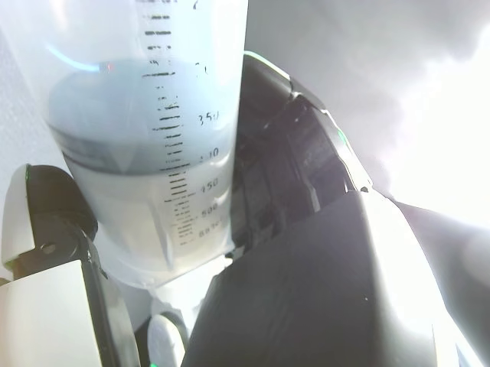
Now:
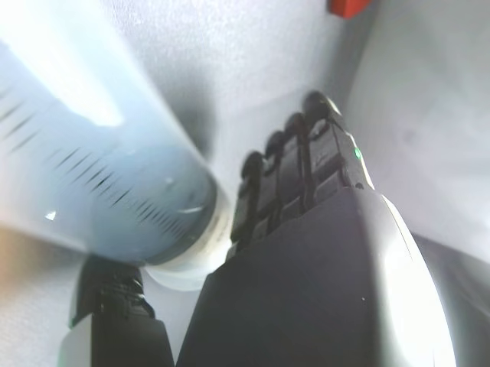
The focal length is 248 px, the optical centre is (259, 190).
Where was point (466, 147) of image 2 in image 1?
[356, 84]
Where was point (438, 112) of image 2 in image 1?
[328, 50]
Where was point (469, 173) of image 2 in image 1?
[362, 110]
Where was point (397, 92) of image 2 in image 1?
[290, 31]
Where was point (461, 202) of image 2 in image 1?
[359, 139]
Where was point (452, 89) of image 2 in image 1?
[336, 24]
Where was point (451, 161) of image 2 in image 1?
[345, 99]
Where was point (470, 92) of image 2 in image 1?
[352, 26]
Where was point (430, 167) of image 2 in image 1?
[329, 107]
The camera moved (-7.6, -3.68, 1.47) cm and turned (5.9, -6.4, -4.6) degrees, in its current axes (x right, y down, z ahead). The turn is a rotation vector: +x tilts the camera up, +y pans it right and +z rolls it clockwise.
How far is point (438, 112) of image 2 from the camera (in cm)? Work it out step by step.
Same point in image 1: (328, 50)
Lens distortion: small
Corrected for the turn = (328, 50) rotated by (-5.9, 6.4, 4.6) degrees = (365, 84)
Parallax in x = 365 − 438 = -73 px
Pixels from centre = 365 − 259 = 106 px
Depth = (focal length × move right − pixels from centre × move ahead) ÷ parallax = (248 × (-7.6) − 106 × 1.47) ÷ (-73) = (-1884.8 − 155.82) ÷ (-73) = -2040.62 ÷ (-73) = 28.0 cm
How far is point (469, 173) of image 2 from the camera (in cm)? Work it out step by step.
Same point in image 1: (362, 110)
Lens distortion: small
Corrected for the turn = (362, 110) rotated by (-5.9, 6.4, 4.6) degrees = (398, 144)
Parallax in x = 398 − 469 = -71 px
Pixels from centre = 398 − 259 = 139 px
Depth = (focal length × move right − pixels from centre × move ahead) ÷ parallax = (248 × (-7.6) − 139 × 1.47) ÷ (-71) = (-1884.8 − 204.33) ÷ (-71) = -2089.13 ÷ (-71) = 29.4 cm
